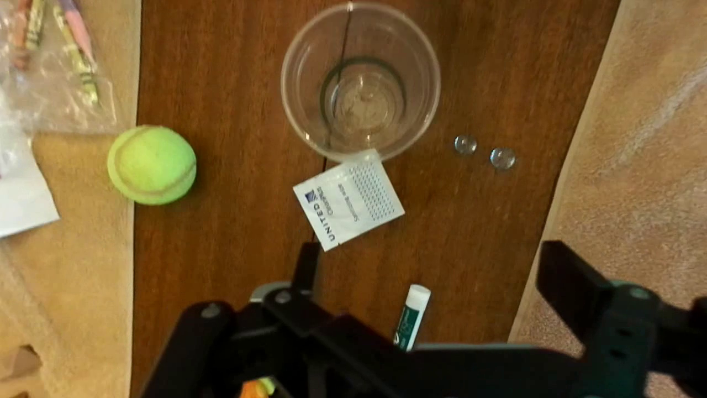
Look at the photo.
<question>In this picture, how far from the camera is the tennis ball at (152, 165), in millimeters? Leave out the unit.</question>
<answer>315</answer>
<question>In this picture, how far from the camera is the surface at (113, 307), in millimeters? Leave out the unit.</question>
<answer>383</answer>
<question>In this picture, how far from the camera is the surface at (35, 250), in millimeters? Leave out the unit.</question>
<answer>378</answer>
